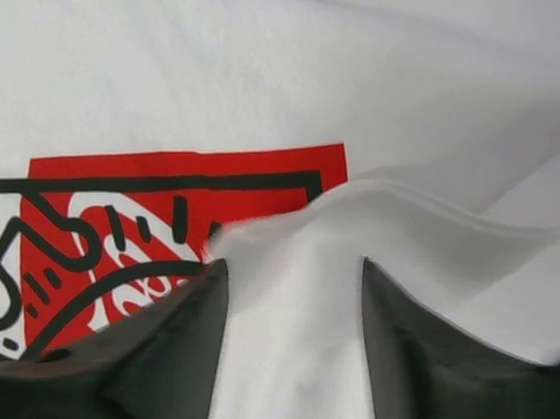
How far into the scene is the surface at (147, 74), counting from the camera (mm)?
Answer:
201
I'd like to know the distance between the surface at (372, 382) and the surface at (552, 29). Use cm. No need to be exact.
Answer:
13
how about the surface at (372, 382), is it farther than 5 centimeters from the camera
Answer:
Yes
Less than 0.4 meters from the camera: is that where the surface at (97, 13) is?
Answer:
Yes
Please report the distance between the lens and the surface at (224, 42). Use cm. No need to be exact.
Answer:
19
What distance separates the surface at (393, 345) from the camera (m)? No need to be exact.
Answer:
0.09
